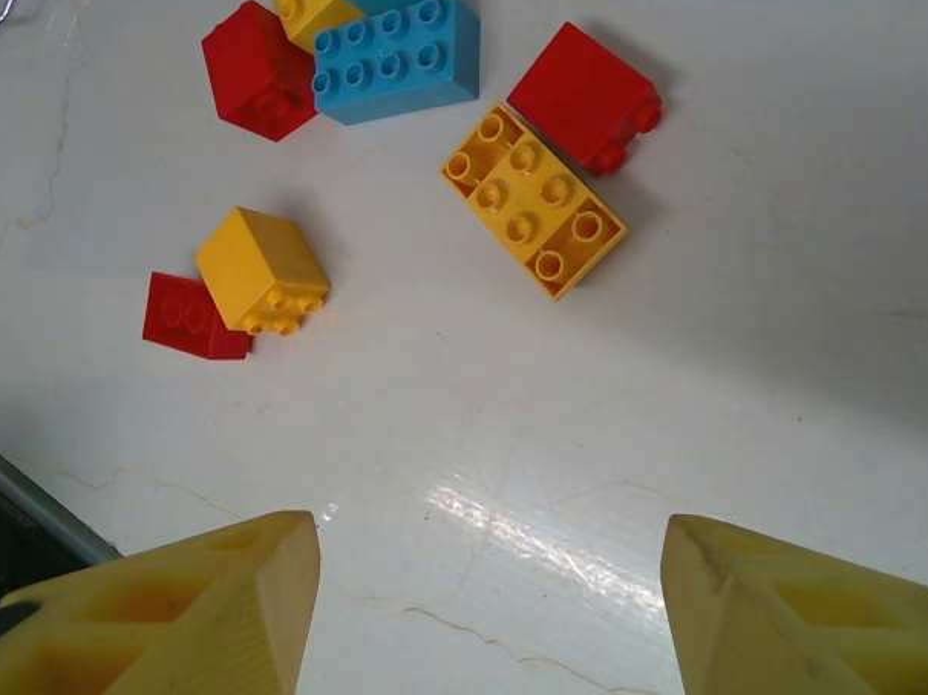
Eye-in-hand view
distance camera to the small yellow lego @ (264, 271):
8.9 inches
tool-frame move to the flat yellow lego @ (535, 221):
Right: 0.6 inches, then up: 0.7 inches, then forward: 4.6 inches
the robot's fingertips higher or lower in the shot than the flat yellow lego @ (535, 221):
Lower
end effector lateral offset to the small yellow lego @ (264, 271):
Left: 3.4 inches
